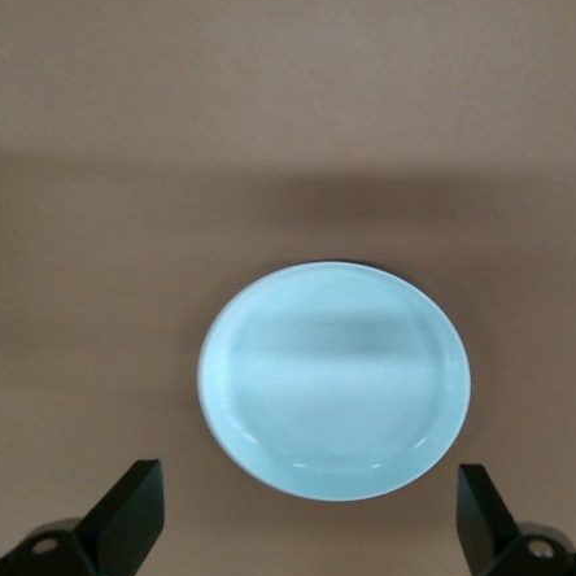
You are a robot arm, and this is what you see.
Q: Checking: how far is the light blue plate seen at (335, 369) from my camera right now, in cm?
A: ~34.3 cm
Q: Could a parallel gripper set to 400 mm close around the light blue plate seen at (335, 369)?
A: yes
